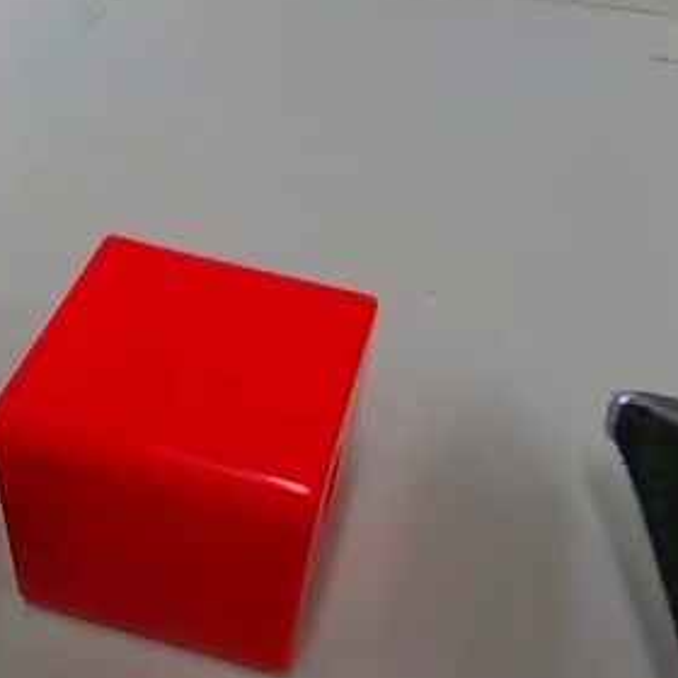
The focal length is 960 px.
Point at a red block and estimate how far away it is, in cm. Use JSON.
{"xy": [187, 449], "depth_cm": 8.3}
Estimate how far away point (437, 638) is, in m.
0.100
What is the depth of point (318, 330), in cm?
9.3
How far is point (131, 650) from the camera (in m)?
0.098
